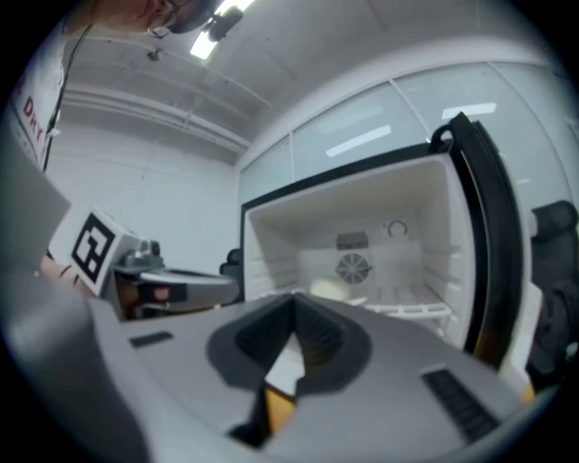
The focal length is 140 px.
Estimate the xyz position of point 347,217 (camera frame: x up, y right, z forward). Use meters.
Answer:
(0.029, 0.146, 0.335)

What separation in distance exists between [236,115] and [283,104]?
3.140 ft

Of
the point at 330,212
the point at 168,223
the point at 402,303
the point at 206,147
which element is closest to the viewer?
the point at 402,303

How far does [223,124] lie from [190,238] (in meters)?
1.89

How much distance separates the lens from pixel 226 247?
1753 millimetres

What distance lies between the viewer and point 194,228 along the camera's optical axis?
4.857 feet

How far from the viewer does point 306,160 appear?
1.13 m

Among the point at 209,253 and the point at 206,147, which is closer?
the point at 209,253

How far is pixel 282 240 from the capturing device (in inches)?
15.22

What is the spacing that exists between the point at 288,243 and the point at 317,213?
143 mm

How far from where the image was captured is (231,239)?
1827 mm

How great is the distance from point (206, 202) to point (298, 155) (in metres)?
1.35

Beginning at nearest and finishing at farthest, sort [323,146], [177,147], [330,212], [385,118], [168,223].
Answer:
[330,212] → [385,118] → [323,146] → [168,223] → [177,147]

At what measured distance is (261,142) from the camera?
1.67 meters

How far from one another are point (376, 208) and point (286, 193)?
200 mm

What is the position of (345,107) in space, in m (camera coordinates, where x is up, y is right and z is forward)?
(1.057, 0.467, 0.904)

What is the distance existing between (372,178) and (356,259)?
231 millimetres

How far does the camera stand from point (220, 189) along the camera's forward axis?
1.87 m

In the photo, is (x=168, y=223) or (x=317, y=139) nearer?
(x=317, y=139)

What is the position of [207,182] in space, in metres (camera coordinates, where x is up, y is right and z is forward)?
(0.673, -1.209, 1.735)

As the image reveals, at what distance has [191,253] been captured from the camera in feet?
4.59

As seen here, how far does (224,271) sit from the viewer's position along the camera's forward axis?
1193 millimetres

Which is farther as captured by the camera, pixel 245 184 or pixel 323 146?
pixel 245 184
